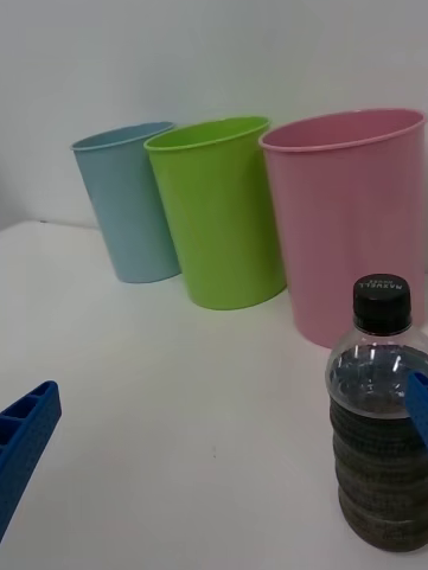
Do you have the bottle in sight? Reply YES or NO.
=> YES
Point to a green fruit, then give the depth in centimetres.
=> green fruit not found
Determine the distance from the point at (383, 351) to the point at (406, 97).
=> approx. 37.8 cm
